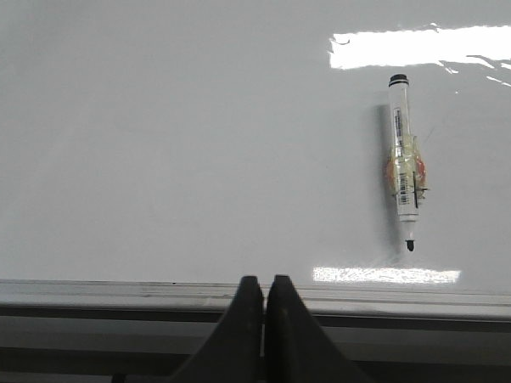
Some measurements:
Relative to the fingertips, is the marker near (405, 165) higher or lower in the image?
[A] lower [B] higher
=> [B]
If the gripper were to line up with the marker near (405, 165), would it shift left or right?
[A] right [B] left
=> [A]
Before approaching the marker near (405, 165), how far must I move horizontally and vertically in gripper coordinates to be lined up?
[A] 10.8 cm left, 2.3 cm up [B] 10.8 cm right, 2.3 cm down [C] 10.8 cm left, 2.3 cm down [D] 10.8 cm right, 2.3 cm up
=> [B]
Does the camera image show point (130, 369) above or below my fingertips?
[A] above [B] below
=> [B]
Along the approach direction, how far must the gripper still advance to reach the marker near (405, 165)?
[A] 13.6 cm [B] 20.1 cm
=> [B]
